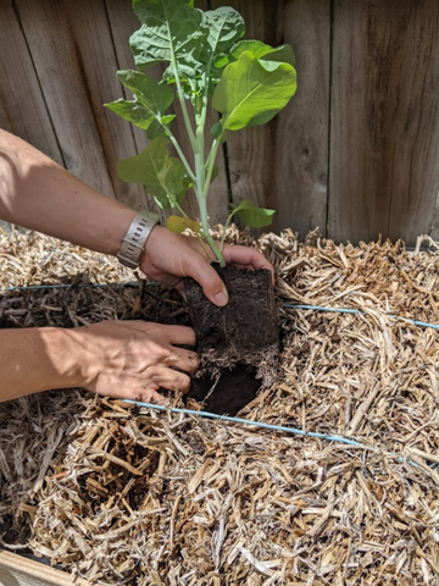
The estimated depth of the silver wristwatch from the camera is 31.1 in.
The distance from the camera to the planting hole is 31.0 in.
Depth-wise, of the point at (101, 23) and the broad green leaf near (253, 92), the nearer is the broad green leaf near (253, 92).
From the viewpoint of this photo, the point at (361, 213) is 35.4 in away.
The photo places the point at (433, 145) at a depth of 32.4 in.
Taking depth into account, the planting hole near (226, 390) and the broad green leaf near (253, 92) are 12.7 in apart.
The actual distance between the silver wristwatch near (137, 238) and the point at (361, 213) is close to 11.8 in.
